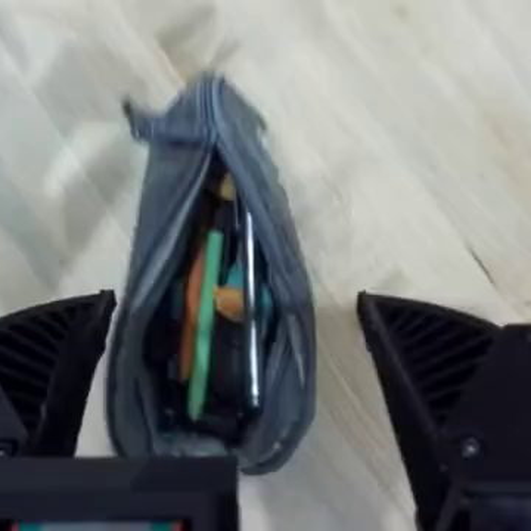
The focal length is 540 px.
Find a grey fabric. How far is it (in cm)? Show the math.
Location: (210, 123)
Edges: (128, 267), (307, 279)
Size in the image = sqrt((307 - 128)**2 + (279 - 267)**2) = 179 px
Physical size ~ 9.6 cm
Distance from the camera = focal length * physical size / size in the image = 540 * 9.6 / 179 = 29.0 cm
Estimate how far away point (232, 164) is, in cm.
27.9
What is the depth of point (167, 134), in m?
0.28
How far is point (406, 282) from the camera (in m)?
0.35
